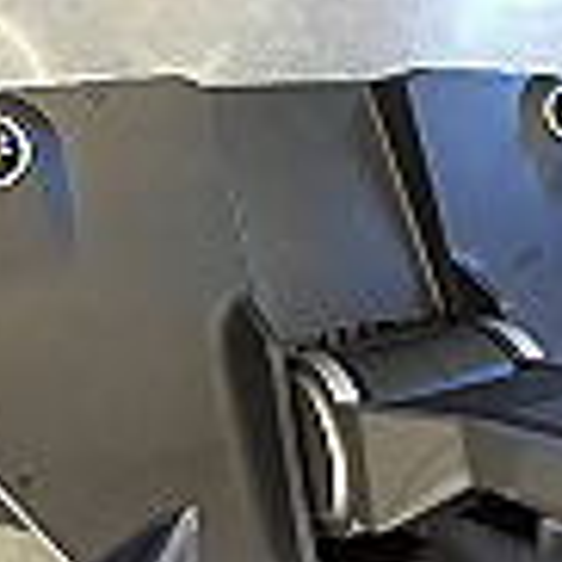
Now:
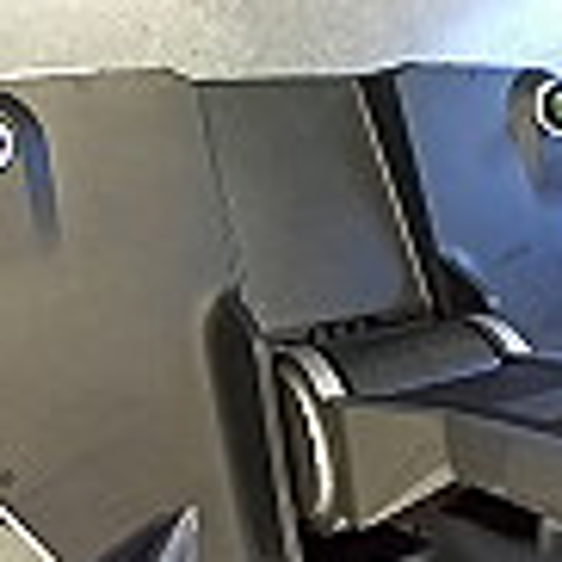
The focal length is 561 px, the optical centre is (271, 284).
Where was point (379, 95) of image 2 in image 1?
[391, 102]
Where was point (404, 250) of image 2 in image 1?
[416, 256]
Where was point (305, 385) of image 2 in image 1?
[323, 393]
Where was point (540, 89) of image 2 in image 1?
[551, 95]
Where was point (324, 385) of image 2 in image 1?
[341, 392]
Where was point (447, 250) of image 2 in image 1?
[460, 256]
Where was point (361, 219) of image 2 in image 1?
[373, 224]
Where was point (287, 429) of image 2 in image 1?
[299, 430]
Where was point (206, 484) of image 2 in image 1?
[221, 488]
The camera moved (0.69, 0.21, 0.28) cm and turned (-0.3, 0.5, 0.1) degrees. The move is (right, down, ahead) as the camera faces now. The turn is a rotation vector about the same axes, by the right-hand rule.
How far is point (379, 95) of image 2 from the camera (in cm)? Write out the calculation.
Match in image 1: (391, 102)
Lens distortion: small
Without the rotation = (391, 102) rotated by (0.3, -0.5, -0.1) degrees = (386, 99)
Disparity in x = 386 - 379 = 7 px, too small to triangulate
Depth ≈ 55.0 cm
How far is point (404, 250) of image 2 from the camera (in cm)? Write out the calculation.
Match in image 1: (416, 256)
Lens distortion: small
Without the rotation = (416, 256) rotated by (0.3, -0.5, -0.1) degrees = (411, 253)
Disparity in x = 411 - 404 = 7 px, too small to triangulate
Depth ≈ 53.6 cm
